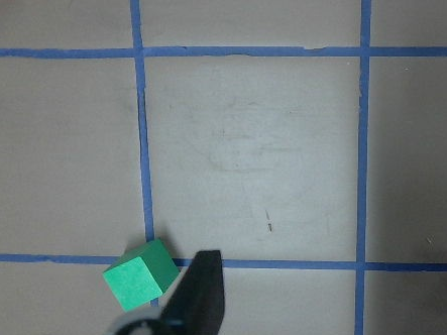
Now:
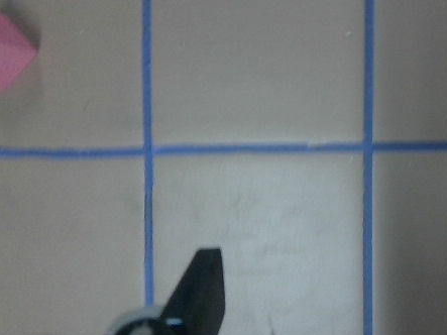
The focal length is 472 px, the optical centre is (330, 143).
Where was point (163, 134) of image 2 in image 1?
[154, 35]
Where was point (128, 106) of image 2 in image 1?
[116, 4]
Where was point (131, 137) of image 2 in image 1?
[120, 38]
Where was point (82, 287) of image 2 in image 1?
[79, 187]
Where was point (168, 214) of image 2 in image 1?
[162, 116]
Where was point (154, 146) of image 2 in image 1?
[145, 48]
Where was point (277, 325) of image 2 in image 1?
[273, 222]
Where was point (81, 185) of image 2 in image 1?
[70, 86]
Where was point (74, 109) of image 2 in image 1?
[57, 6]
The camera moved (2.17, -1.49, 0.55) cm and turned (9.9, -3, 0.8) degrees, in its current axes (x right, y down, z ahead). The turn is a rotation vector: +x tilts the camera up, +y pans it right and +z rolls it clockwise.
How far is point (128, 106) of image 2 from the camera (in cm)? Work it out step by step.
Match in image 1: (116, 4)
Lens distortion: small
With the camera's turn undone = (116, 4) rotated by (-9.9, 3, -0.8) degrees = (150, 94)
Parallax in x = 150 − 128 = 22 px
Pixels from centre = 150 − 330 = -180 px
Depth = (focal length × move right − pixels from centre × move ahead) / parallax = (472 × 2.17 − (-180) × 0.55) / 22 = (1024.24 − (-99)) / 22 = 1123.24 / 22 = 51.1 cm
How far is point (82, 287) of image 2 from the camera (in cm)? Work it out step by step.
Match in image 1: (79, 187)
Lens distortion: small
With the camera's turn undone = (79, 187) rotated by (-9.9, 3, -0.8) degrees = (104, 273)
Parallax in x = 104 − 82 = 22 px
Pixels from centre = 104 − 330 = -226 px
Depth = (focal length × move right − pixels from centre × move ahead) / parallax = (472 × 2.17 − (-226) × 0.55) / 22 = (1024.24 − (-124.3)) / 22 = 1148.54 / 22 = 52.2 cm
